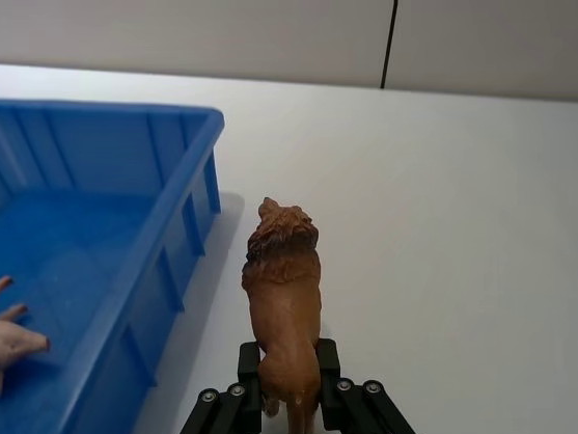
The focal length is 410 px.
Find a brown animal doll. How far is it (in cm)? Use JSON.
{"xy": [281, 269], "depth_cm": 16.2}
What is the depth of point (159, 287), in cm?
20.0
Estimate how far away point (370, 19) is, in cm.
43.8
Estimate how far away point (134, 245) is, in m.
0.17
